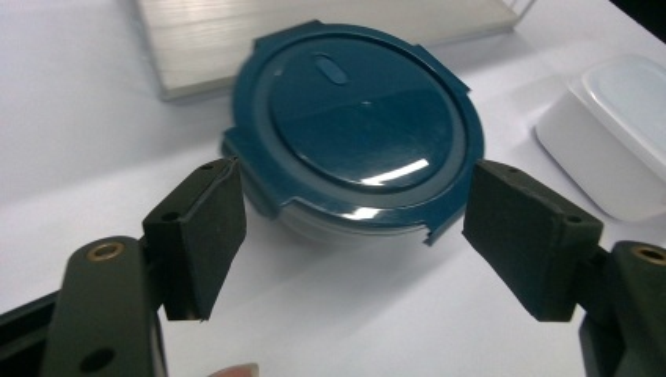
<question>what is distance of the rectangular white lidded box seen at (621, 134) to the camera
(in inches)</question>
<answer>Along the camera's viewing axis, the rectangular white lidded box seen at (621, 134) is 9.7 in out.</answer>
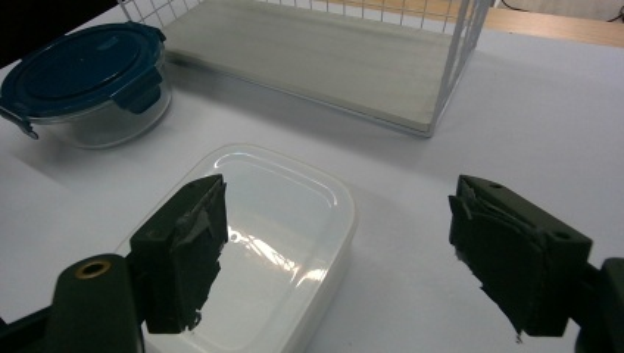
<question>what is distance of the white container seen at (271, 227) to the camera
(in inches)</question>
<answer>Along the camera's viewing axis, the white container seen at (271, 227) is 6.9 in out.</answer>
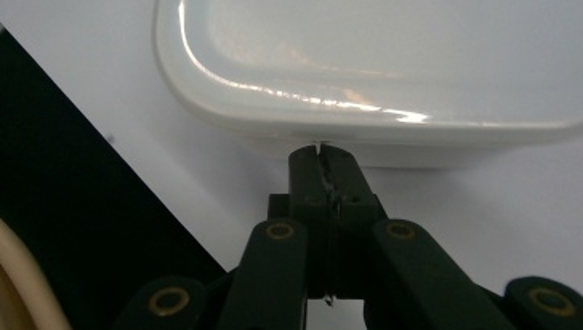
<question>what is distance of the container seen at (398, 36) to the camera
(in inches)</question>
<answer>Along the camera's viewing axis, the container seen at (398, 36) is 6.1 in out.</answer>
